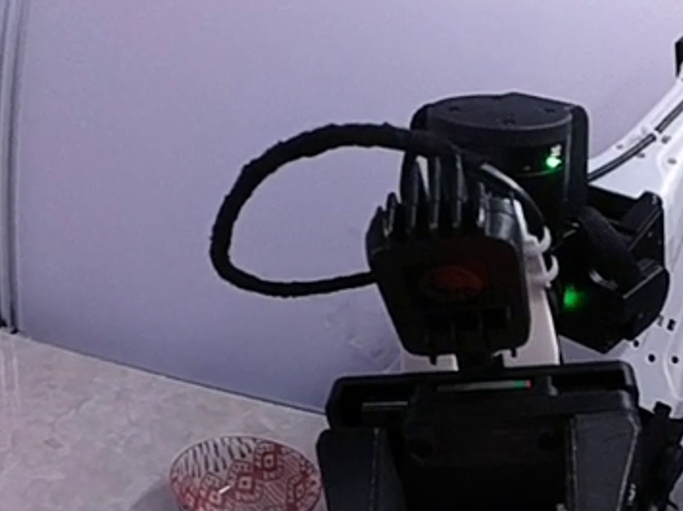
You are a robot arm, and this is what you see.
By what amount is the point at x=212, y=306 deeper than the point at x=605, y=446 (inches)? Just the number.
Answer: 25.2
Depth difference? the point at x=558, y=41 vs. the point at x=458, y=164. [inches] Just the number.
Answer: 19.1
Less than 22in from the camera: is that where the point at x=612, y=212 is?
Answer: yes
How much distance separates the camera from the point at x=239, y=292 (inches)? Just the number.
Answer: 31.4
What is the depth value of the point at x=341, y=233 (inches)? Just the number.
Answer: 29.6
